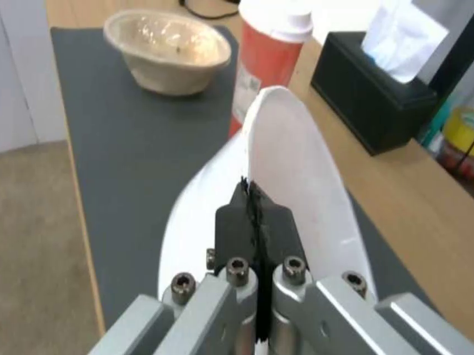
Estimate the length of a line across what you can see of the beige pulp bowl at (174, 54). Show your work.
Physical size ≈ 19.3 cm
Edges: (110, 44), (229, 63)
Size in pixels = √((229 − 110)² + (63 − 44)²) = 121 px
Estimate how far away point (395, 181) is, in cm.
49.5
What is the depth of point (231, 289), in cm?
8.1
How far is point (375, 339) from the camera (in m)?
0.062
